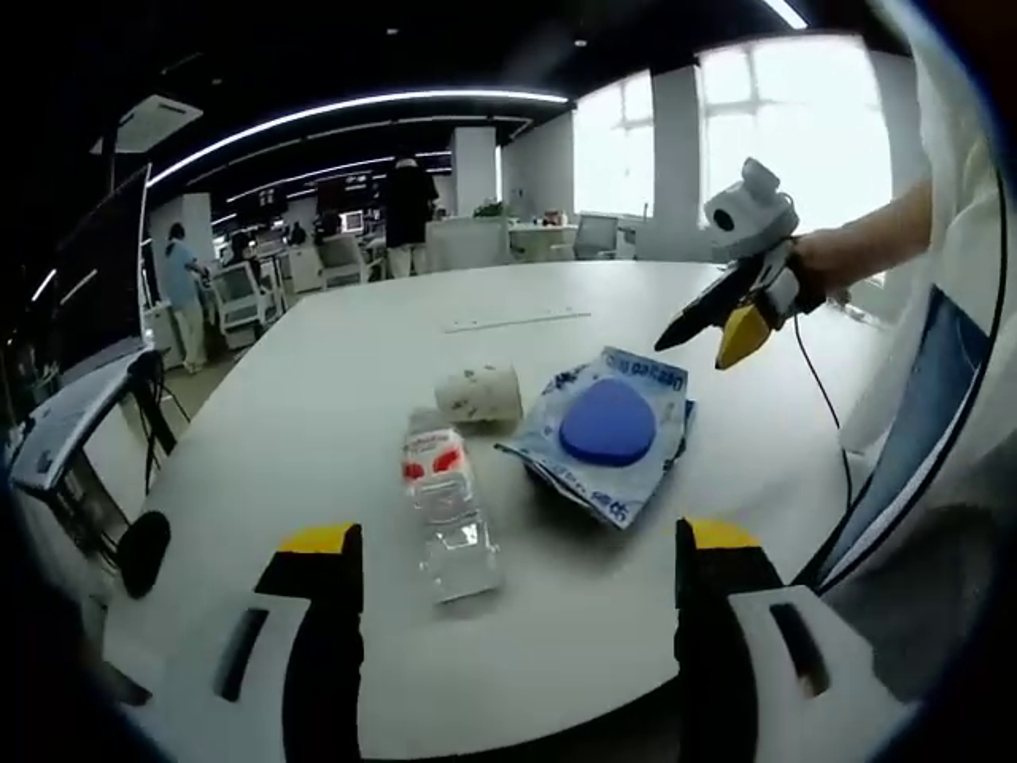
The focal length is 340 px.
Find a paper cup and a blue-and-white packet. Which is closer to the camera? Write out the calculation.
Paper cup: at (482, 393), depth ≈ 31.2 cm
Blue-and-white packet: at (612, 493), depth ≈ 21.4 cm
Comparison: 21.4 < 31.2
Closer: blue-and-white packet
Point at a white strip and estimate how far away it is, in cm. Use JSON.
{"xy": [485, 94], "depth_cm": 313.8}
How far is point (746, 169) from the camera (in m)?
0.191
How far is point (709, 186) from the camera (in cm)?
219.4
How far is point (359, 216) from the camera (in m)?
2.871
